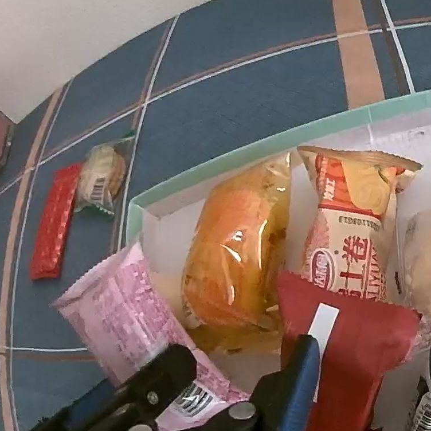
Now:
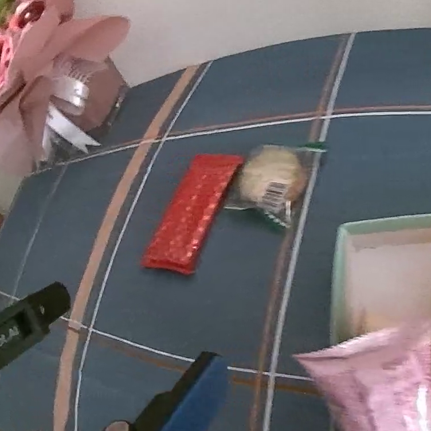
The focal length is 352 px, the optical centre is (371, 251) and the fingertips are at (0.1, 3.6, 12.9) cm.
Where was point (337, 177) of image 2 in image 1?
[149, 157]
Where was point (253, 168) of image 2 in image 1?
[86, 169]
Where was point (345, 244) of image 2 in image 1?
[140, 216]
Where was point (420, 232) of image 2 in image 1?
[202, 186]
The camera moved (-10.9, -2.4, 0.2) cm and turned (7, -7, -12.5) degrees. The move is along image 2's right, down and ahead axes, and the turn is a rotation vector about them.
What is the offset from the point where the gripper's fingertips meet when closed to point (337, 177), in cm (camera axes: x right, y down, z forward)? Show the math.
Match in image 1: (149, 157)
Lens distortion: too large to triangulate
Depth ~ 26.9 cm
Right of the camera = (x - centre x) * depth / focal length = (337 - 371) * 26.9 / 352 = -2.6 cm
Down from the camera = (y - centre y) * depth / focal length = (177 - 251) * 26.9 / 352 = -5.7 cm
Offset = (right, down, depth) - fingertips = (-2.6, -5.7, 26.9) - (0.1, 3.6, 12.9) = (-2.7, -9.3, 14.0) cm
If I closed now, would that point be between the fingertips? no
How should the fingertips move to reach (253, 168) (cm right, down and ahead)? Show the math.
Match in image 1: (86, 169)
Lens distortion: too large to triangulate
Depth ~ 26.2 cm
Right of the camera ~ -9.3 cm
Down from the camera ~ -6.6 cm
Offset = (right, down, depth) - fingertips = (-9.3, -6.6, 26.2) - (0.1, 3.6, 12.9) = (-9.4, -10.2, 13.3) cm
If I closed now, would that point be between the fingertips? no
